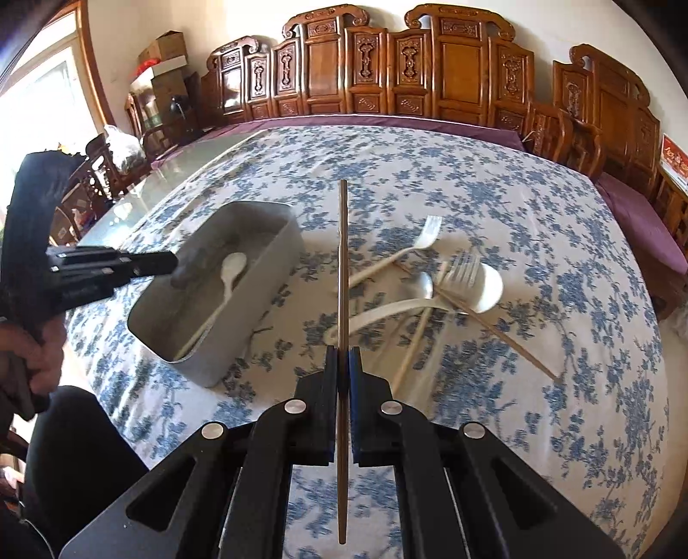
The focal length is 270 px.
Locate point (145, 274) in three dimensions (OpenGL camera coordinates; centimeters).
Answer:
(-15.4, 1.3, -16.5)

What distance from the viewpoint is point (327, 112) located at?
47.63 inches

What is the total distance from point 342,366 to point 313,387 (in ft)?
0.09

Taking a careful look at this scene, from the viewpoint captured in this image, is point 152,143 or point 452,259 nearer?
point 452,259

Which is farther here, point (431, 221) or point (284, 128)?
point (284, 128)

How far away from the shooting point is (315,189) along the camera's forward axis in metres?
0.41

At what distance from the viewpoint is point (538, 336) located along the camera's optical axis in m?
0.20

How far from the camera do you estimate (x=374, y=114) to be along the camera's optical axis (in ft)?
3.62

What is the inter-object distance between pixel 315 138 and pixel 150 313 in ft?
1.82

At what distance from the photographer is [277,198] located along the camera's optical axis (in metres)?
0.41

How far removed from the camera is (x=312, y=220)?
35.2cm

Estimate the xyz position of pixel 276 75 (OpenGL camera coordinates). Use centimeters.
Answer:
(-39.1, 128.2, -115.4)

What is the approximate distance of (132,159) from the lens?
125.4 cm

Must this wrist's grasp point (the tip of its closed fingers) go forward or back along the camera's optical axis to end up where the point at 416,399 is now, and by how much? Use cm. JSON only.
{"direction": "forward", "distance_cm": 6.1}

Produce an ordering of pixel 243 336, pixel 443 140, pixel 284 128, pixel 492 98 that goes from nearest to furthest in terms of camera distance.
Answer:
1. pixel 243 336
2. pixel 443 140
3. pixel 284 128
4. pixel 492 98

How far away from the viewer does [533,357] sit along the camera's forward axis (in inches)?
7.56

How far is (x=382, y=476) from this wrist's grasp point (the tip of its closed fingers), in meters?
0.10

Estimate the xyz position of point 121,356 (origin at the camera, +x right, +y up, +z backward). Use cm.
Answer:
(-28.1, -8.4, -24.2)

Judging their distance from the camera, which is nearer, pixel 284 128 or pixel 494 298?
pixel 494 298

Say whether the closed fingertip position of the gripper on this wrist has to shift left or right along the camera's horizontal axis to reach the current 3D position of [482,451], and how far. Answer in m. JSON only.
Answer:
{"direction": "right", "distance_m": 0.037}

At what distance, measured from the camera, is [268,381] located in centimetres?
21.4

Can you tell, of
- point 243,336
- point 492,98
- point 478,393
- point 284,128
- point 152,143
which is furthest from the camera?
point 152,143

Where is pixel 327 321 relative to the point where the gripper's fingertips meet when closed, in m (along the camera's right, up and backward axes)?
(-0.016, 0.007, -0.119)

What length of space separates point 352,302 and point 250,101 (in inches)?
68.47

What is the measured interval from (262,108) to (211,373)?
1.70 m

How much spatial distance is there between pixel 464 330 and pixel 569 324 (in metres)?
0.13

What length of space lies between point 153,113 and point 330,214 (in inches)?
79.02
